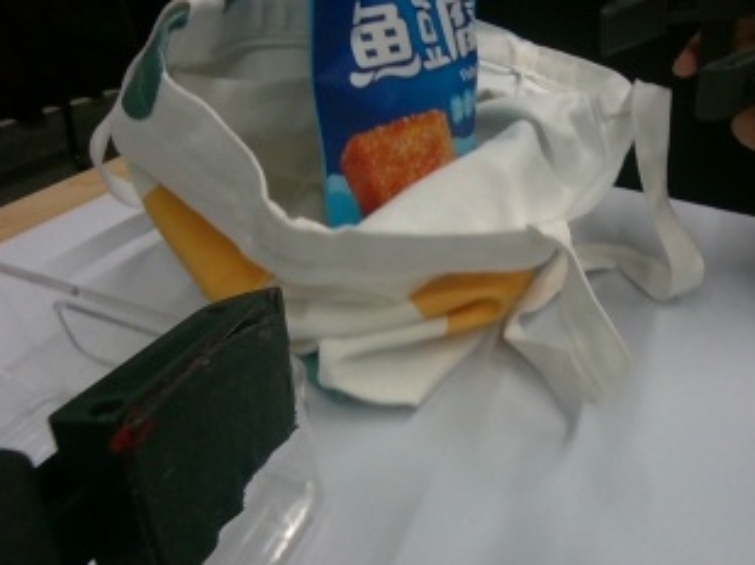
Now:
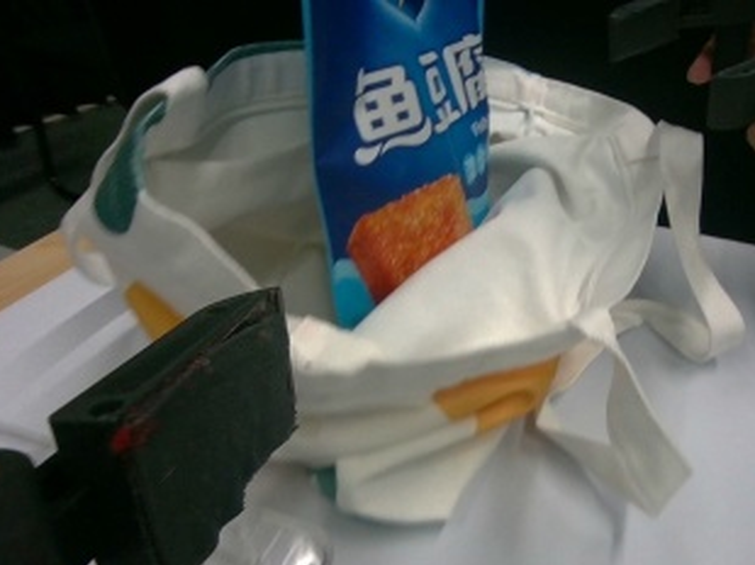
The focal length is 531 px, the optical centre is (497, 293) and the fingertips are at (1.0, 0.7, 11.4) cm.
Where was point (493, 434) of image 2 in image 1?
[464, 342]
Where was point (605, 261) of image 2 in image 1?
[575, 199]
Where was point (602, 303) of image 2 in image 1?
[563, 218]
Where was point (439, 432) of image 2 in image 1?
[413, 327]
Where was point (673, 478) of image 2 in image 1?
[613, 359]
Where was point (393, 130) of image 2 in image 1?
[385, 60]
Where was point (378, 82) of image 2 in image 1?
[373, 16]
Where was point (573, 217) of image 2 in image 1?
[551, 162]
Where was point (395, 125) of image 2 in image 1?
[387, 56]
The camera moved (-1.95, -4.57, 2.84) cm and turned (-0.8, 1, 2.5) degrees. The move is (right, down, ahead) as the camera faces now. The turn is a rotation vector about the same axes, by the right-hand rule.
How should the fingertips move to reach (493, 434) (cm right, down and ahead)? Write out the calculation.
Same point in image 1: (464, 342)
Lens distortion: small
Without the rotation = (464, 342) rotated by (0.8, -1, -2.5) degrees = (457, 336)
Disparity in y = 336 - 434 = -98 px
Pixels from centre = 336 - 293 = 43 px
Depth = (focal length * move down - pixels from centre * move ahead) / disparity = (531 * (-4.57) - 43 * 2.84) / (-98) = (-2426.67 - 122.12) / (-98) = -2548.79 / (-98) = 26.0 cm
Right of the camera = (x - centre x) * depth / focal length = (493 - 497) * 26.0 / 531 = -0.2 cm
Down from the camera = (y - centre y) * depth / focal length = (434 - 293) * 26.0 / 531 = 6.9 cm
From the fingertips = (right, down, depth) - fingertips = (-0.2, 6.9, 26.0) - (1.0, 0.7, 11.4) = (-1.2, 6.2, 14.6) cm
Between the fingers? no
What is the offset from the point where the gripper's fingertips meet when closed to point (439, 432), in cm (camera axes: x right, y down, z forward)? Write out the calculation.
Same point in image 1: (413, 327)
Lens distortion: small
Without the rotation = (413, 327) rotated by (0.8, -1, -2.5) degrees = (405, 323)
Disparity in y = 323 - 432 = -109 px
Pixels from centre = 323 - 293 = 30 px
Depth = (focal length * move down - pixels from centre * move ahead) / disparity = (531 * (-4.57) - 30 * 2.84) / (-109) = (-2426.67 - 85.2) / (-109) = -2511.87 / (-109) = 23.0 cm
Right of the camera = (x - centre x) * depth / focal length = (439 - 497) * 23.0 / 531 = -2.5 cm
Down from the camera = (y - centre y) * depth / focal length = (432 - 293) * 23.0 / 531 = 6.0 cm
From the fingertips = (right, down, depth) - fingertips = (-2.5, 6.0, 23.0) - (1.0, 0.7, 11.4) = (-3.5, 5.3, 11.6) cm
Between the fingers? no
